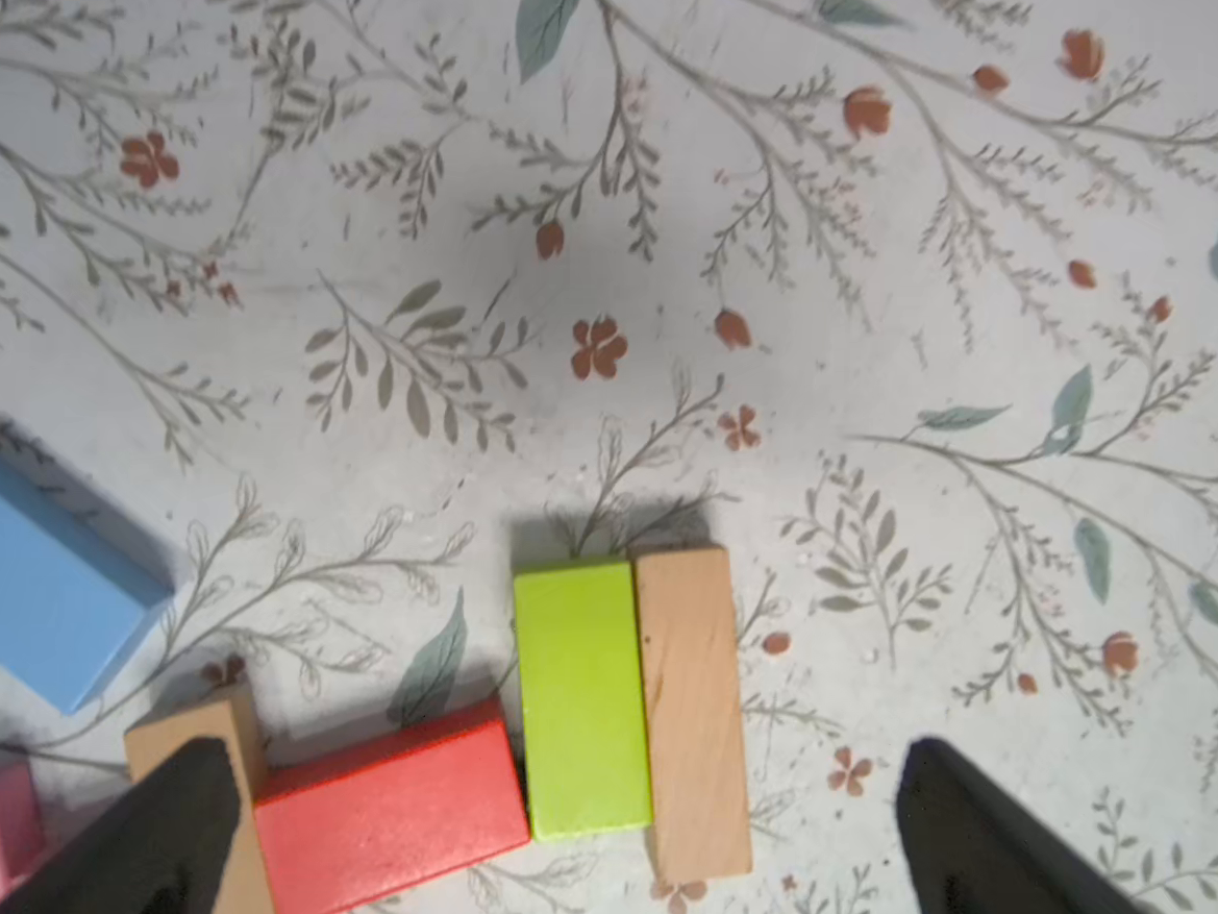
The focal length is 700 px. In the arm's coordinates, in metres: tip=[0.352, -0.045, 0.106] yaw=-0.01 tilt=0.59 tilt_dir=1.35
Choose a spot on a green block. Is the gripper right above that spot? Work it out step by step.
Green block: pixel (574, 603)
Where the gripper would land: (520, 631)
Error right in the picture: about 0.014 m
Error up in the picture: about 0.005 m
Picture right, in the arm's axes = (cos(yaw), sin(yaw)) = (cos(-0.01), sin(-0.01)) = (1.000, -0.010)
Picture up, in the arm's axes = (-sin(yaw), cos(yaw)) = (0.010, 1.000)
Move = error right * picture right + error up * picture up = 0.014 * (1.000, -0.010) + 0.005 * (0.010, 1.000) = (0.014, 0.005) m
Target = tip + move = (0.352, -0.045) + (0.014, 0.005) = (0.366, -0.040) m
Distance to move = sqrt(0.014^2 + 0.005^2) = 0.015 m
Lined up (within 0.02 m)? 0.015 < 0.02, so yes
